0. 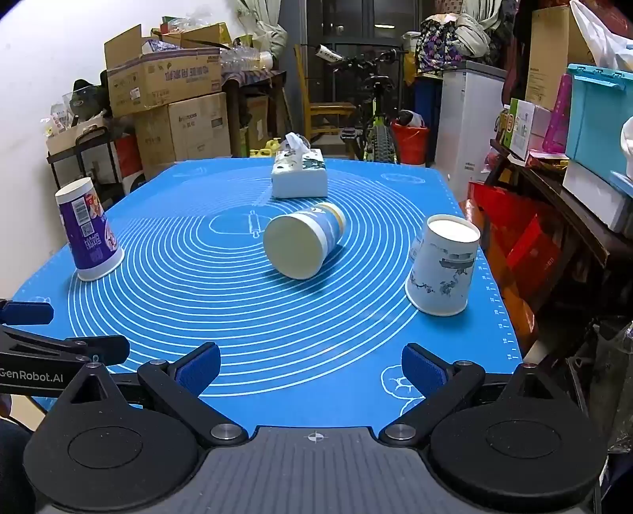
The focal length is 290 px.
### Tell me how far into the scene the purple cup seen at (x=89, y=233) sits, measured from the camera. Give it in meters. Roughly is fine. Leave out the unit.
0.3

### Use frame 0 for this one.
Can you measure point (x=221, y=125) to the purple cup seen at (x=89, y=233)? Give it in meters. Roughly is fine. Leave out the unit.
1.2

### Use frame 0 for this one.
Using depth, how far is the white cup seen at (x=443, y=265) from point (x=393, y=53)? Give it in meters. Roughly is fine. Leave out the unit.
1.6

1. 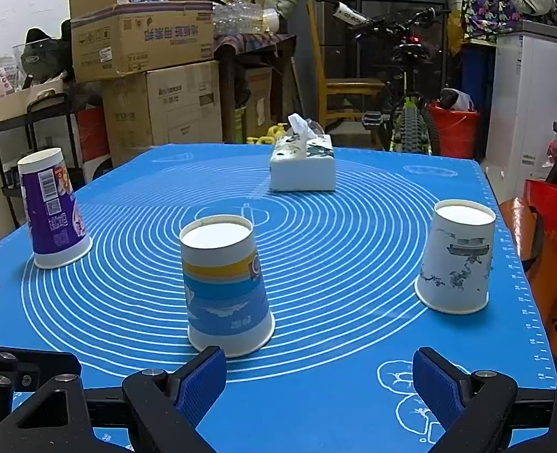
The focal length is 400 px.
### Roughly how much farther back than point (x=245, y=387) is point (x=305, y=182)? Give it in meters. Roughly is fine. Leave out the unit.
0.3

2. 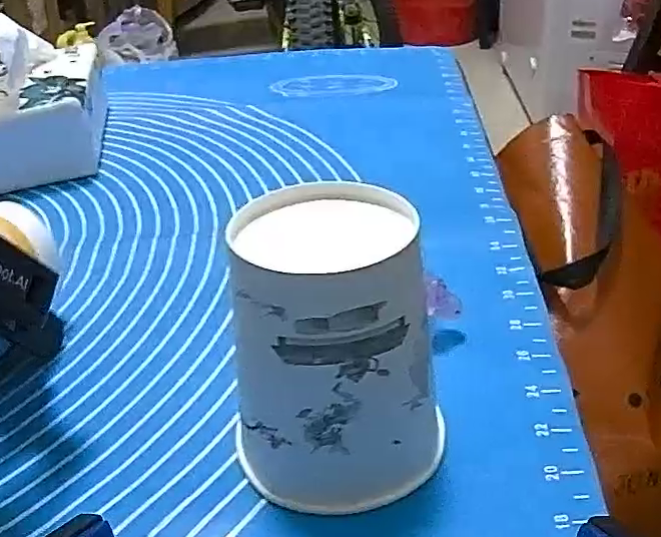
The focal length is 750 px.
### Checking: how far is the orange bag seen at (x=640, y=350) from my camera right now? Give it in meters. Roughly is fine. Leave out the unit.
0.6

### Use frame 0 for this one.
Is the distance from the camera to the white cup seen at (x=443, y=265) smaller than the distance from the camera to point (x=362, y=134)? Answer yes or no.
Yes

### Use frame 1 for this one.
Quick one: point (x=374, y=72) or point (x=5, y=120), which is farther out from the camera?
point (x=374, y=72)

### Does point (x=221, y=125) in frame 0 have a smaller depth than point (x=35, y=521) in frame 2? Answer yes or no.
No

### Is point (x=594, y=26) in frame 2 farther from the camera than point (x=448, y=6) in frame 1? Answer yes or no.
No

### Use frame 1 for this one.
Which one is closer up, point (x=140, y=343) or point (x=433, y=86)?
point (x=140, y=343)

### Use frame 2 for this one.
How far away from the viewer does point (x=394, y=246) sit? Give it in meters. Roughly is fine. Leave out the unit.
0.2

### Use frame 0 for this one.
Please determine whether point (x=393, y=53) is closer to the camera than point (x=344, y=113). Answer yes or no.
Yes

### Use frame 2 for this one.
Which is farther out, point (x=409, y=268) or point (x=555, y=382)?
point (x=555, y=382)

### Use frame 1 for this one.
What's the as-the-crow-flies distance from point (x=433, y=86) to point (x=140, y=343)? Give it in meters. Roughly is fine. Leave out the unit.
2.8

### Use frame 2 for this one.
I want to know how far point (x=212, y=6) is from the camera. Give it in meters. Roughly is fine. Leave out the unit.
2.8

